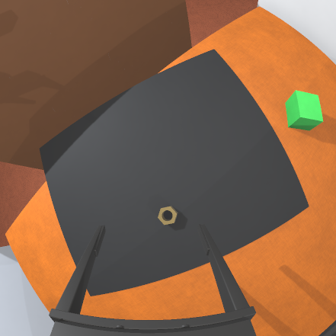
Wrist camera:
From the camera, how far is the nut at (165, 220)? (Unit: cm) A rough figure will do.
Roughly 27 centimeters.
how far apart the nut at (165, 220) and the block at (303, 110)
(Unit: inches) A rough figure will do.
Roughly 11 inches.
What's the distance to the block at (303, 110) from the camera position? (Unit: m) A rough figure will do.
Roughly 0.23 meters.
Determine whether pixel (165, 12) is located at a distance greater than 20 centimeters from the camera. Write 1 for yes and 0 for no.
1
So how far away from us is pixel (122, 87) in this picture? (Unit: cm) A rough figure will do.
Roughly 71 centimeters.
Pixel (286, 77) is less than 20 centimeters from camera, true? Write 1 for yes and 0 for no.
0
